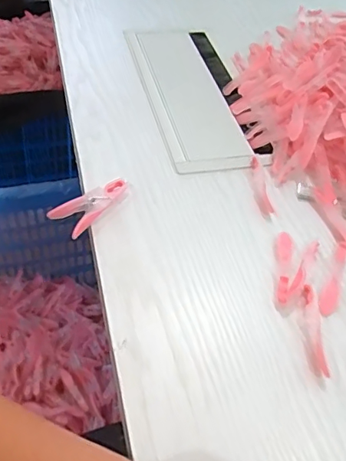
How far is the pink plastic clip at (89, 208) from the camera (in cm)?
44.6
